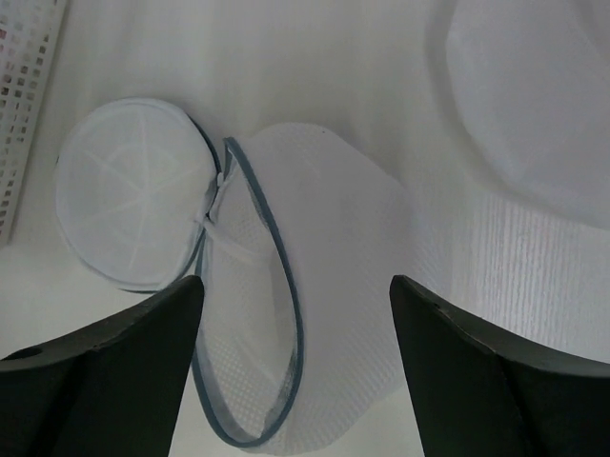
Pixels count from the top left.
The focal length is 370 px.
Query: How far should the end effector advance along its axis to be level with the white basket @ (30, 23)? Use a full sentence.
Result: Along the tool axis, the white basket @ (30, 23) sits beyond the tool tip by 24.2 cm.
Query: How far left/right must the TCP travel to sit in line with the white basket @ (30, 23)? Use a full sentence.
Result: Measured left/right from the fingertips, the white basket @ (30, 23) sits 21.7 cm to the left.
